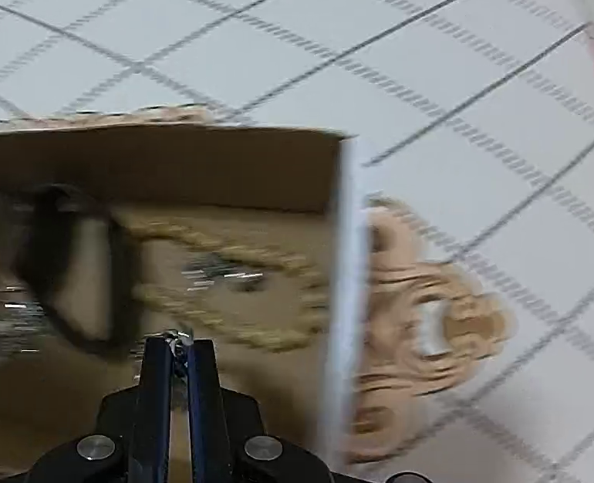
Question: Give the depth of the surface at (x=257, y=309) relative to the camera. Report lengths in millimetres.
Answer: That's 194 mm.

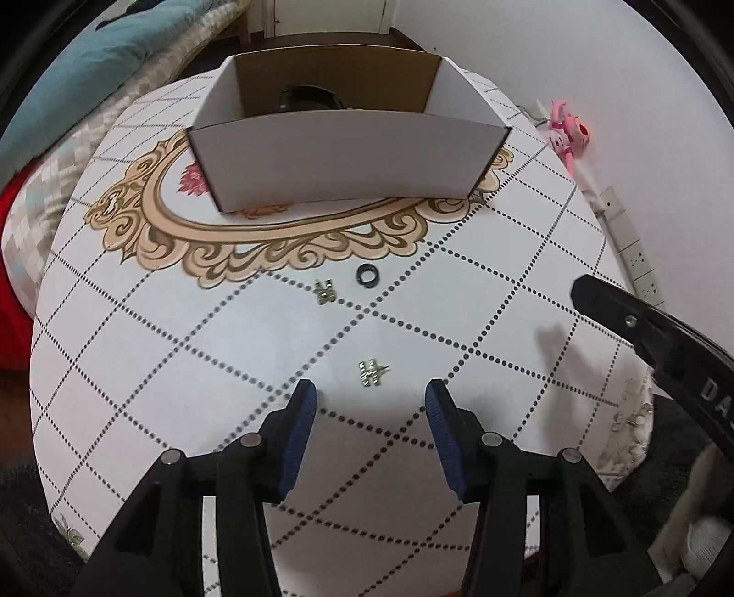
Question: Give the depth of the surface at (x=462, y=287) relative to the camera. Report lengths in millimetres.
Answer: That's 161 mm.

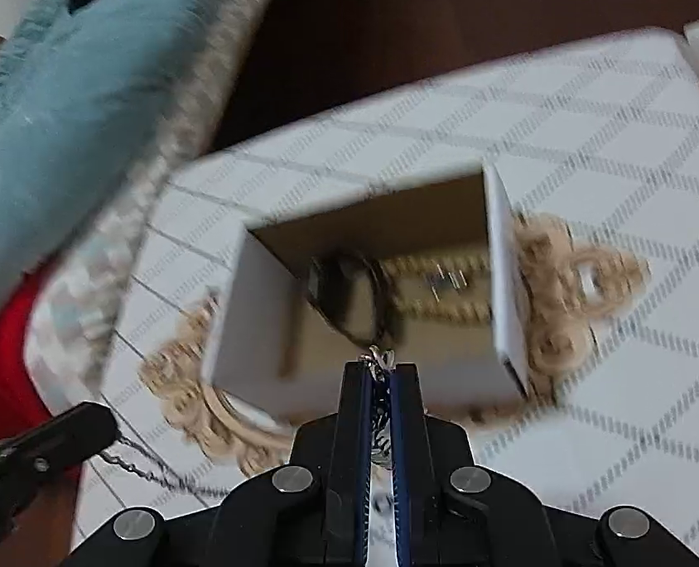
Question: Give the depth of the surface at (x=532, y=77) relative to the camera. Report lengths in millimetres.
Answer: That's 388 mm.

